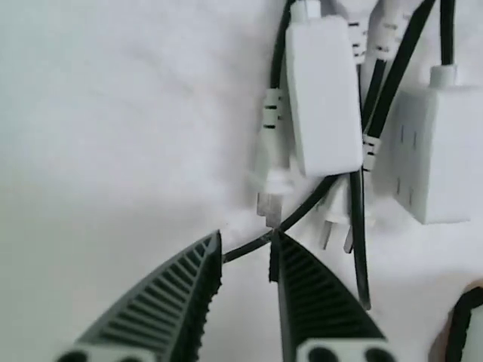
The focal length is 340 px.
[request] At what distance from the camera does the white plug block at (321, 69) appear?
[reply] 105 mm
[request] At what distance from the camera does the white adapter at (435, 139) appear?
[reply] 110 mm
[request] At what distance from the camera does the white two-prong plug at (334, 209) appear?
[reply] 144 mm
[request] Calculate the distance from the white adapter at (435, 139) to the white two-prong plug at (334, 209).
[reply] 48 mm
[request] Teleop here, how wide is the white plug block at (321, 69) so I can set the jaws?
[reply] 21 mm
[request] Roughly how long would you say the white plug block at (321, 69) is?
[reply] 49 mm
